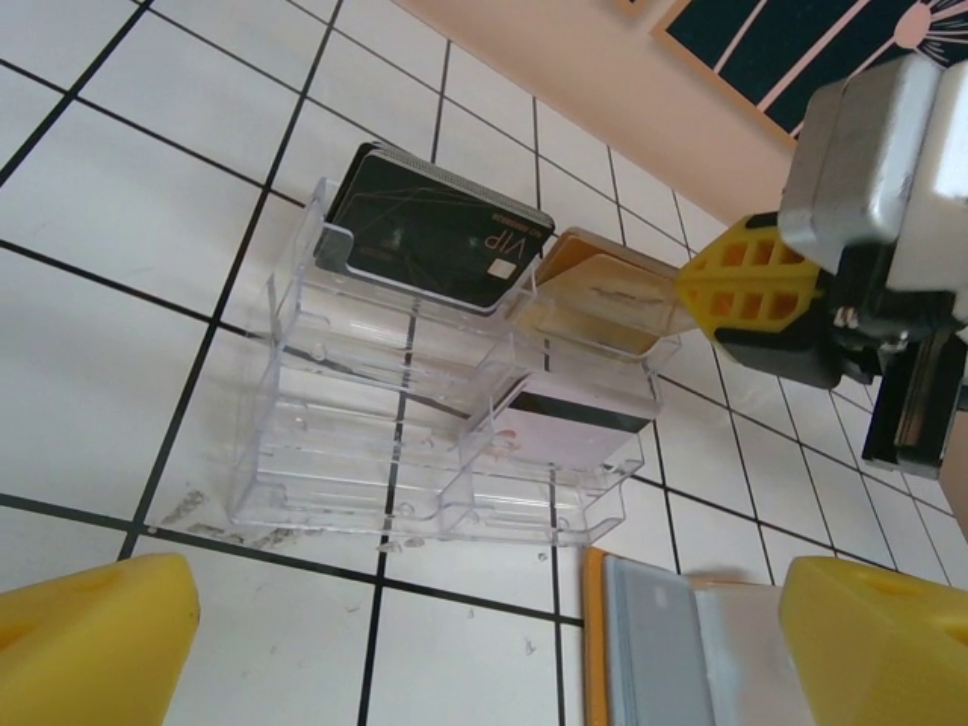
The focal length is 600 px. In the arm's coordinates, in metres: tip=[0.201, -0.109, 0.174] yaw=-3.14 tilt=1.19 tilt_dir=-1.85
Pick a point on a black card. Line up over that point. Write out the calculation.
Black card: at (431, 227)
Going straight down, the gripper lands at: (212, 703)
Error right in the picture ~ 0.016 m
Error up in the picture ~ 0.156 m
Picture right, in the arm's axes = (cos(yaw), sin(yaw)) = (cos(-3.14), sin(-3.14)) = (-1.000, -0.002)
Picture up, in the arm's axes = (-sin(yaw), cos(yaw)) = (0.002, -1.000)
Move = error right * picture right + error up * picture up = 0.016 * (-1.000, -0.002) + 0.156 * (0.002, -1.000) = (-0.016, -0.156) m
New position = tip + move = (0.201, -0.109) + (-0.016, -0.156) = (0.185, -0.265) m
Length of the move = sqrt((-0.016)**2 + (-0.156)**2) = 0.157 m
Lined up before the move (within 0.02 m)? 0.157 >= 0.02, so no
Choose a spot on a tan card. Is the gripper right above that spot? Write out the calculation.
Tan card: at (598, 295)
Going straight down, the gripper lands at: (212, 703)
Error right in the picture ~ 0.106 m
Error up in the picture ~ 0.168 m
Picture right, in the arm's axes = (cos(yaw), sin(yaw)) = (cos(-3.14), sin(-3.14)) = (-1.000, -0.002)
Picture up, in the arm's axes = (-sin(yaw), cos(yaw)) = (0.002, -1.000)
Move = error right * picture right + error up * picture up = 0.106 * (-1.000, -0.002) + 0.168 * (0.002, -1.000) = (-0.106, -0.168) m
New position = tip + move = (0.201, -0.109) + (-0.106, -0.168) = (0.095, -0.277) m
Length of the move = sqrt((-0.106)**2 + (-0.168)**2) = 0.199 m
Lined up (within 0.02 m)? 0.199 >= 0.02, so no
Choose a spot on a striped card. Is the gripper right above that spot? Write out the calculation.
Striped card: at (567, 431)
Going straight down, the gripper lands at: (212, 703)
Error right in the picture ~ 0.126 m
Error up in the picture ~ 0.125 m
Picture right, in the arm's axes = (cos(yaw), sin(yaw)) = (cos(-3.14), sin(-3.14)) = (-1.000, -0.002)
Picture up, in the arm's axes = (-sin(yaw), cos(yaw)) = (0.002, -1.000)
Move = error right * picture right + error up * picture up = 0.126 * (-1.000, -0.002) + 0.125 * (0.002, -1.000) = (-0.126, -0.125) m
New position = tip + move = (0.201, -0.109) + (-0.126, -0.125) = (0.075, -0.234) m
Length of the move = sqrt((-0.126)**2 + (-0.125)**2) = 0.177 m
Lined up (within 0.02 m)? 0.177 >= 0.02, so no
